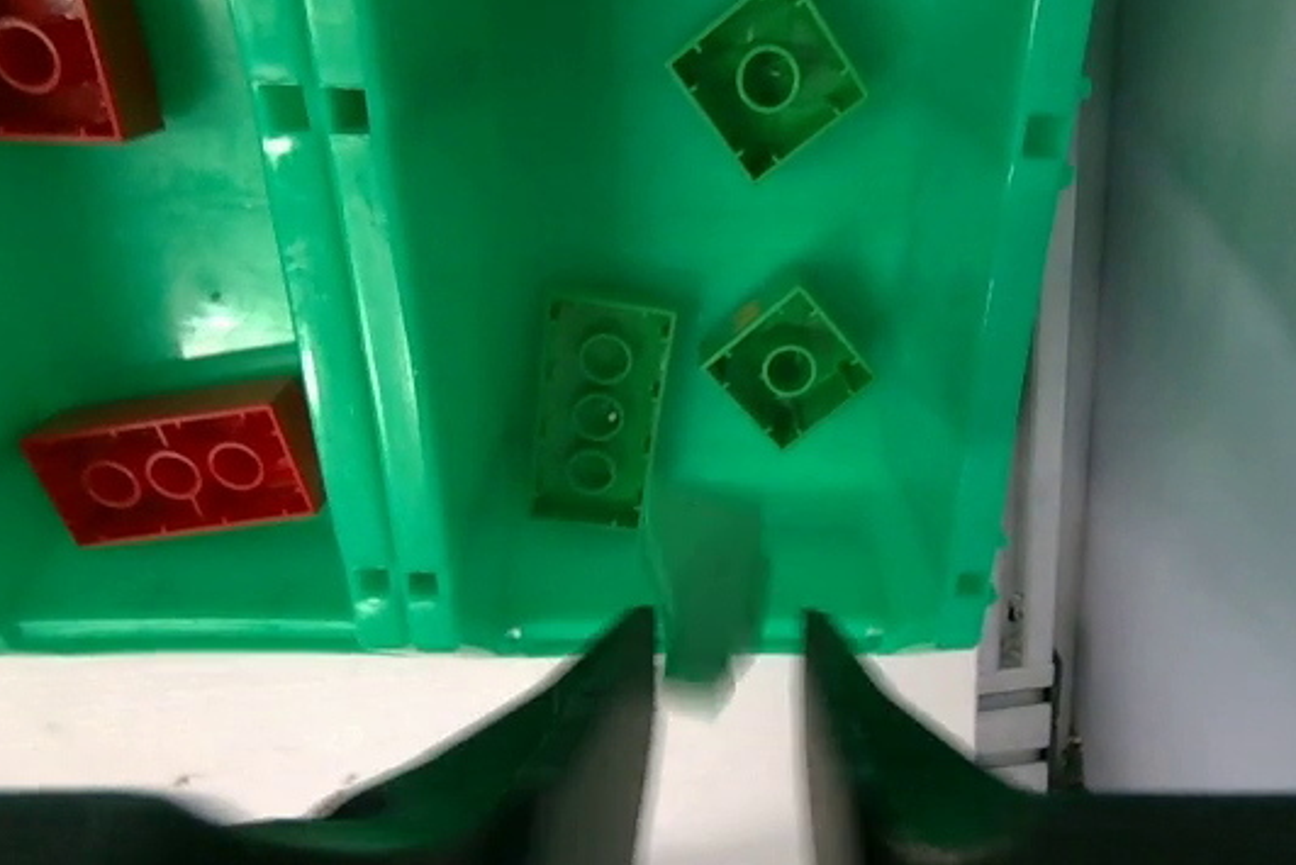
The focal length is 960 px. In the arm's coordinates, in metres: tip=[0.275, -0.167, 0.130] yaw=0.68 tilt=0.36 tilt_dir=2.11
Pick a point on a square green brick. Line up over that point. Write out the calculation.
Square green brick: pixel (771, 76)
Where the gripper would land: (721, 392)
Gap right in the picture ≈ 0.012 m
Gap up in the picture ≈ 0.070 m
Picture right, in the arm's axes = (cos(yaw), sin(yaw)) = (cos(0.68), sin(0.68)) = (0.778, 0.629)
Picture up, in the arm's axes = (-sin(yaw), cos(yaw)) = (-0.629, 0.778)
Move = gap right × picture right + gap up × picture up = 0.012 × (0.778, 0.629) + 0.070 × (-0.629, 0.778) = (-0.035, 0.062) m
New position = tip + move = (0.275, -0.167) + (-0.035, 0.062) = (0.240, -0.105) m
Length of the move = √((-0.035)² + 0.062²) = 0.071 m
Lined up to begin with (within 0.02 m)? 0.071 ≥ 0.02, so no
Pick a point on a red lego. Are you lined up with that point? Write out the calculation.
Red lego: pixel (218, 456)
Where the gripper would land: (721, 392)
Gap right in the picture ≈ -0.125 m
Gap up in the picture ≈ -0.015 m
Picture right, in the arm's axes = (cos(yaw), sin(yaw)) = (cos(0.68), sin(0.68)) = (0.778, 0.629)
Picture up, in the arm's axes = (-sin(yaw), cos(yaw)) = (-0.629, 0.778)
Move = gap right × picture right + gap up × picture up = -0.125 × (0.778, 0.629) + (-0.015) × (-0.629, 0.778) = (-0.088, -0.090) m
New position = tip + move = (0.275, -0.167) + (-0.088, -0.090) = (0.187, -0.257) m
Length of the move = √((-0.088)² + (-0.090)²) = 0.126 m
Lined up (within 0.02 m)? 0.126 ≥ 0.02, so no
